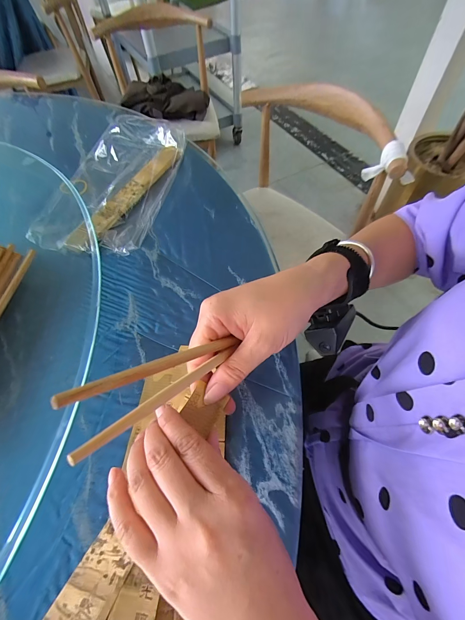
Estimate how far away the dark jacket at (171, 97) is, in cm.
118.4
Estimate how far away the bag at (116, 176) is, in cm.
45.4
